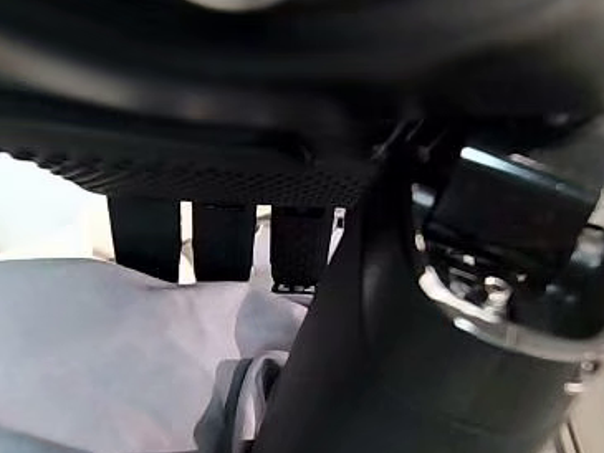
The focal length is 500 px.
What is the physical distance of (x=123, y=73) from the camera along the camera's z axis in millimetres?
69

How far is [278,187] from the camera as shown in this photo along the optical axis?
9.6 cm

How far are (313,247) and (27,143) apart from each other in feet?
0.313

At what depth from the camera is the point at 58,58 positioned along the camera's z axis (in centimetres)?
6.8

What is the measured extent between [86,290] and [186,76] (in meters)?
0.079

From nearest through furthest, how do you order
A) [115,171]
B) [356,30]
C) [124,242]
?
[356,30]
[115,171]
[124,242]

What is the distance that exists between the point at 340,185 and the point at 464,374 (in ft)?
0.125

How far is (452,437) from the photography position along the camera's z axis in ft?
0.244

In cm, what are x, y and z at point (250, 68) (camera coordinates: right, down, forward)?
(-0.7, -2.0, 6.8)

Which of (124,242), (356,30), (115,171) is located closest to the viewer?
(356,30)

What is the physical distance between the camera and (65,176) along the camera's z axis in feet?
0.320

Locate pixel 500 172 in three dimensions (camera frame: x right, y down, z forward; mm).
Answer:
(27, -7, 71)

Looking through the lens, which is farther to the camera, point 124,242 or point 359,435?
point 124,242

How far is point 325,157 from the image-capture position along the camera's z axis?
7.9 centimetres

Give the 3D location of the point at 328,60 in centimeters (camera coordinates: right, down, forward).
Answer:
(0.3, -2.0, 6.7)

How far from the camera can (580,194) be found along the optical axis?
72 millimetres

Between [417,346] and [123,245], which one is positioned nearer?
[417,346]

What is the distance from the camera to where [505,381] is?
0.234ft

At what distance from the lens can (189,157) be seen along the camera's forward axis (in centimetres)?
8.1

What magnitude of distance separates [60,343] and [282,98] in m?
0.083

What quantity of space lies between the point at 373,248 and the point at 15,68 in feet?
0.182

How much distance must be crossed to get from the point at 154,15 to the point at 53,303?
85 millimetres

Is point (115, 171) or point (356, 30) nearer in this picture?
point (356, 30)
